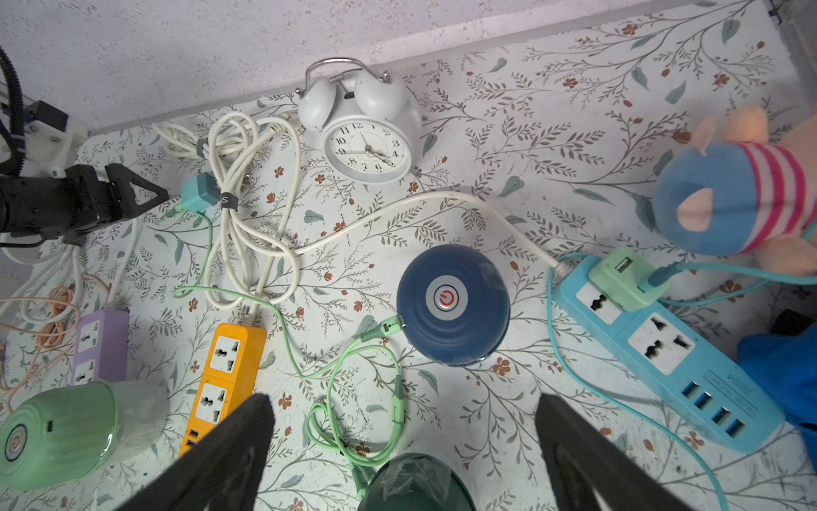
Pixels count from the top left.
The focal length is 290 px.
The side-to-side move that centers the gripper on the orange power strip seen at (234, 359) is 19.9 cm to the left.
The estimated depth of the mint green grinder seen at (78, 428) from the camera is 28.4 cm.
To grasp the mint green grinder seen at (78, 428), the jaws have to slide left.
Looking down the gripper's axis, the fingertips are behind the orange power strip seen at (234, 359) by 17.8 cm.
